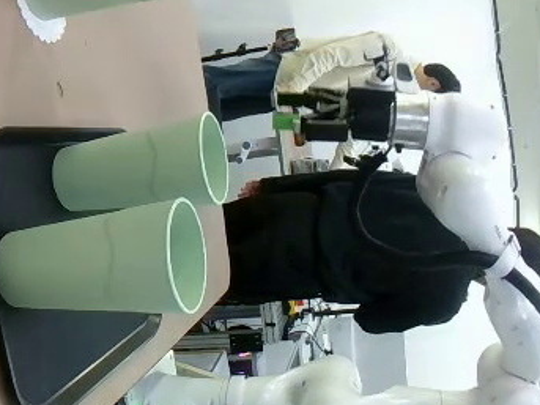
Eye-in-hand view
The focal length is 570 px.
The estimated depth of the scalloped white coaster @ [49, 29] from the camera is 22 inches.
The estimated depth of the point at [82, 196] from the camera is 20 inches.
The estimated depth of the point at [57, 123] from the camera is 23 inches.
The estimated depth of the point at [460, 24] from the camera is 143 inches.
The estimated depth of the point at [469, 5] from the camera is 142 inches.
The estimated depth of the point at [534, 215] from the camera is 178 inches.
